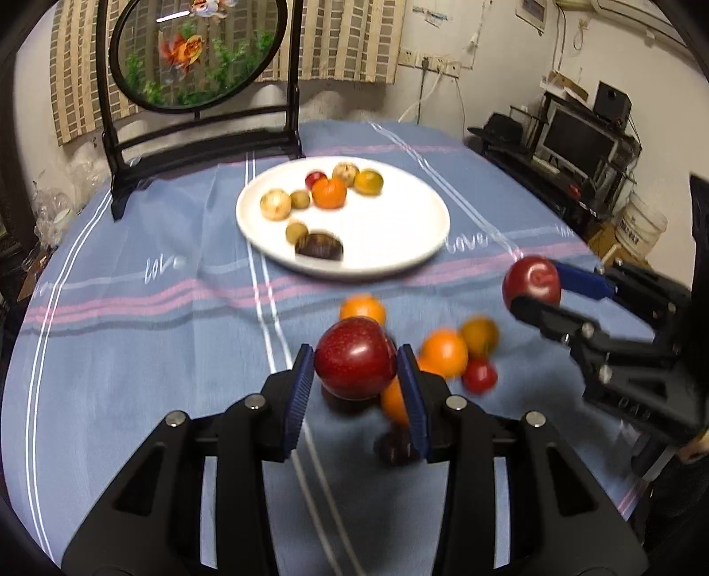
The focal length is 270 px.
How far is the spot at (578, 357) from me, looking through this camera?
9.3 cm

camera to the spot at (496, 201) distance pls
40.3 cm

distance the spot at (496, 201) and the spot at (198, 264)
44.7 cm

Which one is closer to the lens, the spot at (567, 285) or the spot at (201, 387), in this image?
the spot at (567, 285)

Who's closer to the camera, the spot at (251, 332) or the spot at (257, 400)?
the spot at (257, 400)

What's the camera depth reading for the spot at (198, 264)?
25.6 cm

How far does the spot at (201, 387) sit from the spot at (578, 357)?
24.1 cm

